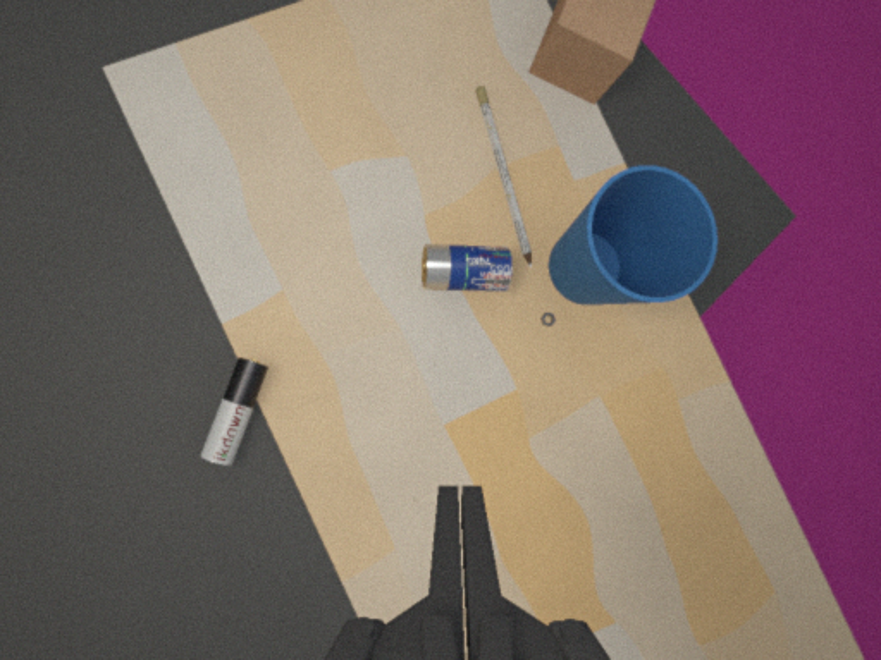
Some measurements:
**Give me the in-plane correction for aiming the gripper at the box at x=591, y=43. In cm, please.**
Right: 9.9 cm and up: 12.4 cm

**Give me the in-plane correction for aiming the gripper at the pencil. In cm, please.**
Right: 4.4 cm and up: 3.4 cm

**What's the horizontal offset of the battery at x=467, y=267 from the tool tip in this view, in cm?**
Right: 1.3 cm

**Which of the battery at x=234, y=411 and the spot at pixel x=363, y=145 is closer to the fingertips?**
The battery at x=234, y=411

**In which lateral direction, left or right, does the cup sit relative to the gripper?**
Right

